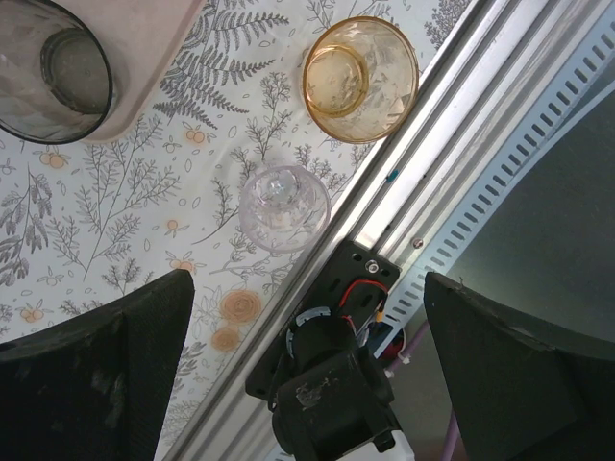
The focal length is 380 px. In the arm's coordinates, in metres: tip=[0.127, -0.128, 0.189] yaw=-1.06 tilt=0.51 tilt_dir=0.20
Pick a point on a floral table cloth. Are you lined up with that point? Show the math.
Floral table cloth: at (99, 220)
Going straight down, the gripper lands at: (273, 173)
Error right in the image ~ -0.145 m
Error up in the image ~ -0.032 m
Image right, in the arm's axes = (cos(yaw), sin(yaw)) = (cos(-1.06), sin(-1.06)) = (0.489, -0.872)
Image up, in the arm's axes = (-sin(yaw), cos(yaw)) = (0.872, 0.489)
Move = error right * image right + error up * image up = -0.145 * (0.489, -0.872) + (-0.032) * (0.872, 0.489) = (-0.099, 0.111) m
Target = tip + move = (0.127, -0.128) + (-0.099, 0.111) = (0.028, -0.017) m
Distance to move = sqrt((-0.099)**2 + 0.111**2) = 0.149 m
Lined up (within 0.02 m)? 0.149 >= 0.02, so no
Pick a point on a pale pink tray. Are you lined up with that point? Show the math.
Pale pink tray: at (141, 34)
Going straight down, the gripper lands at: (273, 173)
Error right in the image ~ -0.089 m
Error up in the image ~ 0.106 m
Image right, in the arm's axes = (cos(yaw), sin(yaw)) = (cos(-1.06), sin(-1.06)) = (0.489, -0.872)
Image up, in the arm's axes = (-sin(yaw), cos(yaw)) = (0.872, 0.489)
Move = error right * image right + error up * image up = -0.089 * (0.489, -0.872) + 0.106 * (0.872, 0.489) = (0.049, 0.129) m
Target = tip + move = (0.127, -0.128) + (0.049, 0.129) = (0.176, 0.001) m
Distance to move = sqrt(0.049**2 + 0.129**2) = 0.138 m
Lined up (within 0.02 m)? 0.138 >= 0.02, so no
